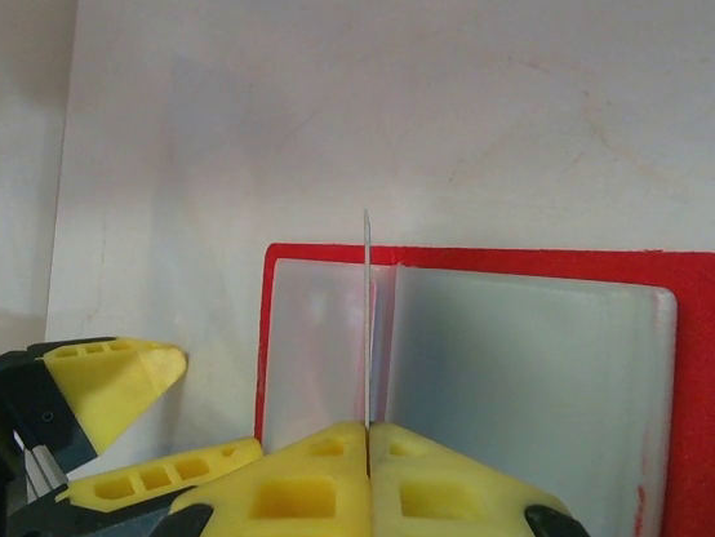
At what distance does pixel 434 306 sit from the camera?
0.138m

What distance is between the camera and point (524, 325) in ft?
0.392

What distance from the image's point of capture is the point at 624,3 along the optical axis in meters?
0.109

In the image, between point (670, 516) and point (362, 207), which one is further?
point (362, 207)

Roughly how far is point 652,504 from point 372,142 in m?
0.124

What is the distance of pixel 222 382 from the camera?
0.234 metres

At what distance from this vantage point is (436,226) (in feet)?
0.474

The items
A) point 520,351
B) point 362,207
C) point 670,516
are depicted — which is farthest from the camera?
point 362,207

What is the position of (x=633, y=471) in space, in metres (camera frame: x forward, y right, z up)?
(0.097, 0.054, -0.040)

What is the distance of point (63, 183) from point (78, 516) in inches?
19.61

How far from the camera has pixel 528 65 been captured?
0.126 m

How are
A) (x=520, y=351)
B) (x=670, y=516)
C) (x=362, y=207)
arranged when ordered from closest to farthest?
(x=670, y=516), (x=520, y=351), (x=362, y=207)

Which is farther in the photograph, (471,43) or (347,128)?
(347,128)

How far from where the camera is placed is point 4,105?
0.562 m

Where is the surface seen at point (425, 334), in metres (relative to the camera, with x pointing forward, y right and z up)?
(0.140, 0.019, -0.018)

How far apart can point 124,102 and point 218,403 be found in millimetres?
275

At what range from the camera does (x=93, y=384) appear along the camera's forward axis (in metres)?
0.242

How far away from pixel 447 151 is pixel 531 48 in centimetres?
3.4

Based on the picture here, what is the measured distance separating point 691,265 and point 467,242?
0.177 feet

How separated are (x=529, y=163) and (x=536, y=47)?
0.029m

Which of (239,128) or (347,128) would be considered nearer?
(347,128)

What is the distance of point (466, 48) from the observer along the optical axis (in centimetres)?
14.1

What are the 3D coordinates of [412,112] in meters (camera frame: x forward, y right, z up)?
(0.156, 0.017, 0.048)
